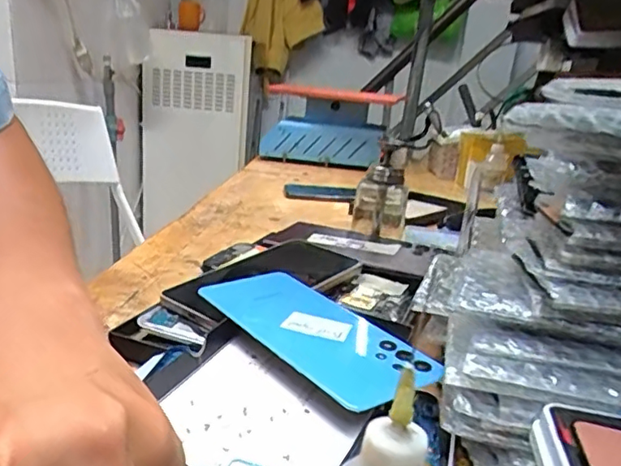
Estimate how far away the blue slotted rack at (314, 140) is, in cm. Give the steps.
Endpoints: (261, 138), (380, 150)
True size ≈ 23.7 cm
Size in pixels = √((380 - 261)² + (150 - 138)²) = 120 px
Focal length ≈ 590 px
Depth = focal length × true size / size in pixels = 590 × 23.7 / 120 = 116.5 cm
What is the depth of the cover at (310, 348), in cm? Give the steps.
Endpoints: (205, 286), (394, 397)
True size ≈ 12.9 cm
Size in pixels = √((394 - 205)² + (397 - 286)²) = 219 px
Depth = focal length × true size / size in pixels = 590 × 12.9 / 219 = 34.8 cm
